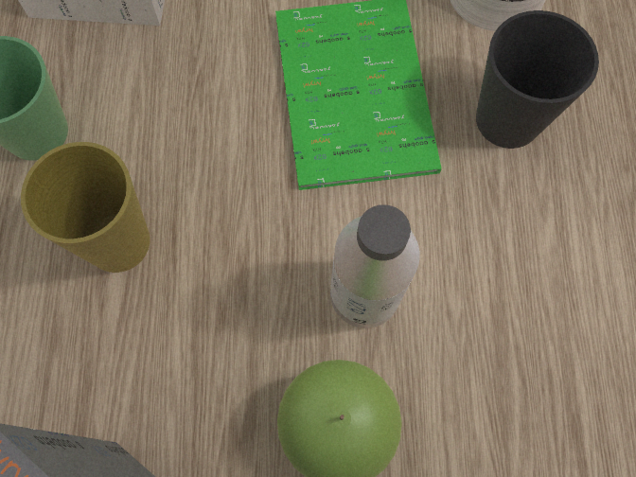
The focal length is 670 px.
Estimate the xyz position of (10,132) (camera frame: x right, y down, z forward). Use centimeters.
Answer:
(-23.0, -7.9, 49.7)

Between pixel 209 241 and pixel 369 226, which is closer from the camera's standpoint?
pixel 369 226

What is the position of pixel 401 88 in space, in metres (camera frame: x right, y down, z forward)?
(0.071, -0.127, 0.572)

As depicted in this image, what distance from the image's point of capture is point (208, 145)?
1.851 ft

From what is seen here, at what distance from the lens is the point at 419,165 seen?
0.549m

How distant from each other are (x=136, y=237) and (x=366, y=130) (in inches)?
8.17

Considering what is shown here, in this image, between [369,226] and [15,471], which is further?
[369,226]

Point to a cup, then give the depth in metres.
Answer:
(535, 70), 0.549 metres

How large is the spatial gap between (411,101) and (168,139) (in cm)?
20.7

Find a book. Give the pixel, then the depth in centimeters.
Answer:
[355, 94], 57.0 centimeters

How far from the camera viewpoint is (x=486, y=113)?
535 mm

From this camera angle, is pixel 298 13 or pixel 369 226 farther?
pixel 298 13

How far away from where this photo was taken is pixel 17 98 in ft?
1.829

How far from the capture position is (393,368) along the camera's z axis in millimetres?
504

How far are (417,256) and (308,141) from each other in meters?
0.176

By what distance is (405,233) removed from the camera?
1.259 feet

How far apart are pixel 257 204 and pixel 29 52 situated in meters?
0.209

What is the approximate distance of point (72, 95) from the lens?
22.80 inches

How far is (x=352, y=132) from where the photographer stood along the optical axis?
558mm
